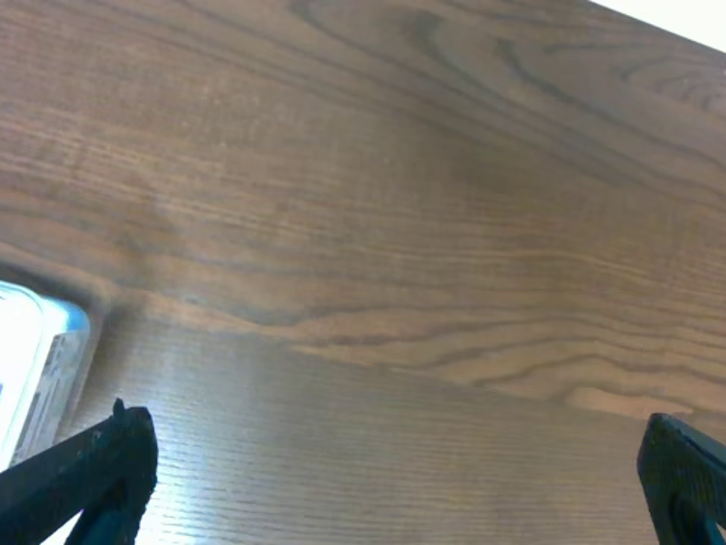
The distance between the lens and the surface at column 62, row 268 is 342 millimeters.
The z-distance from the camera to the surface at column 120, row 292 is 346 millimeters.
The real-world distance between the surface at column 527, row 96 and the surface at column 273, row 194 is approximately 227 millimeters.
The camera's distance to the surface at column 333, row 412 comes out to 360 millimeters.
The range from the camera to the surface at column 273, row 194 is 367 millimeters.
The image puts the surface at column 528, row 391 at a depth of 382 millimeters.
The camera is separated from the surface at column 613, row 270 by 402 millimeters.
